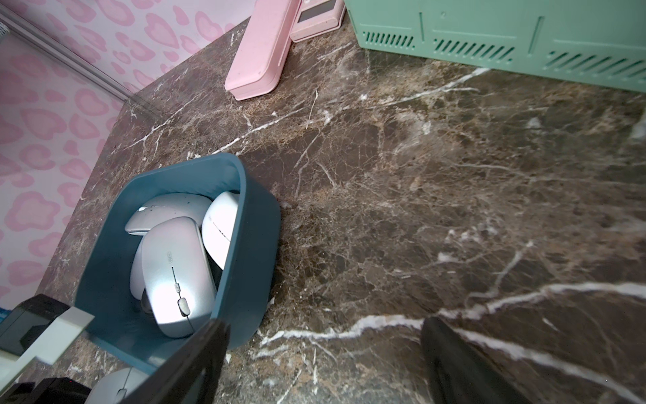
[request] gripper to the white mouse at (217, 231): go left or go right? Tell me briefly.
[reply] Left, that's it.
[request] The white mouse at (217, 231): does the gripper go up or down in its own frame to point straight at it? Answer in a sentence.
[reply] You'd move down.
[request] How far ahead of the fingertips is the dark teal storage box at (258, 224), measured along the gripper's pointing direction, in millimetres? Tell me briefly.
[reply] Estimated 100 millimeters.
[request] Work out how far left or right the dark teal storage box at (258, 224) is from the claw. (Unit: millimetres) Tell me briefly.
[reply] Around 54 millimeters to the left.
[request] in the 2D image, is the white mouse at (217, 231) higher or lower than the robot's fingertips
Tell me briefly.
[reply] In the 2D image, the white mouse at (217, 231) appears higher than the robot's fingertips.
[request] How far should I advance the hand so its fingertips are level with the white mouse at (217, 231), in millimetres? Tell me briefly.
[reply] Around 125 millimeters forward.
